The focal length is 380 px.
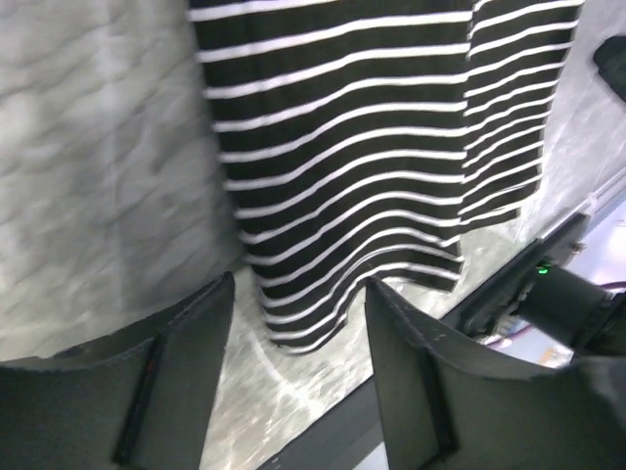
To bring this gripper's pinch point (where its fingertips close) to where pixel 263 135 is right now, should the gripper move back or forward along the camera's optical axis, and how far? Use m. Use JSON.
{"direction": "back", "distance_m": 0.033}

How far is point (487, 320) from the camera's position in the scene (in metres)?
0.356

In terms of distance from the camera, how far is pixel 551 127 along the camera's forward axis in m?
0.260

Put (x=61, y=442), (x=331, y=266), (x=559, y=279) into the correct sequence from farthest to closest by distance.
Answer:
1. (x=559, y=279)
2. (x=331, y=266)
3. (x=61, y=442)

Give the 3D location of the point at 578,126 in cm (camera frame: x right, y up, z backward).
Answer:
(20.5, 8.5, -29.0)

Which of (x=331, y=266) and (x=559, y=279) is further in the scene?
(x=559, y=279)

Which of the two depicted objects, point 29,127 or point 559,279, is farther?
point 559,279

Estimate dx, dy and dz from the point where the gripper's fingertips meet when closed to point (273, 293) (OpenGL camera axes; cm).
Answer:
(-0.9, -0.4, -0.3)

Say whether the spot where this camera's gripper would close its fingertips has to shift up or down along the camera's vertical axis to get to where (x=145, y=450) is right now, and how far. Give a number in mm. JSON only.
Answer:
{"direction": "down", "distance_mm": 25}

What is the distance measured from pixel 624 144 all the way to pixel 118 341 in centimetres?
48.1

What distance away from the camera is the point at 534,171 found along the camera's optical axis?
23.1cm

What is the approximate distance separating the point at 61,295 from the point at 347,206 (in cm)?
10.3

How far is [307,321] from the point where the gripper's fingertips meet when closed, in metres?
0.025

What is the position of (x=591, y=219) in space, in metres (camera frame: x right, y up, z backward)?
(0.325, 0.021, -0.440)

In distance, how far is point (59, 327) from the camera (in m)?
0.118

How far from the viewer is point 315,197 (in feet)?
0.459

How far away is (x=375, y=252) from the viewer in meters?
0.181

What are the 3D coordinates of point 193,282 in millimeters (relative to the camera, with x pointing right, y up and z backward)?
(-44, -17, -141)

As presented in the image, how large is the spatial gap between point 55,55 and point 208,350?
8.6 centimetres

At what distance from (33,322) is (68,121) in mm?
61

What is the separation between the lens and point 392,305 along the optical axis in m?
0.108

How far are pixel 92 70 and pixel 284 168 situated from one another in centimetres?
5.8

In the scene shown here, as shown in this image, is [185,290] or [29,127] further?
[185,290]

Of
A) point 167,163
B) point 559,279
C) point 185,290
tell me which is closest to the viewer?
point 167,163

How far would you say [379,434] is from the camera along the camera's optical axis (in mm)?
339

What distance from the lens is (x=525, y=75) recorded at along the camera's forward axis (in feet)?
0.626
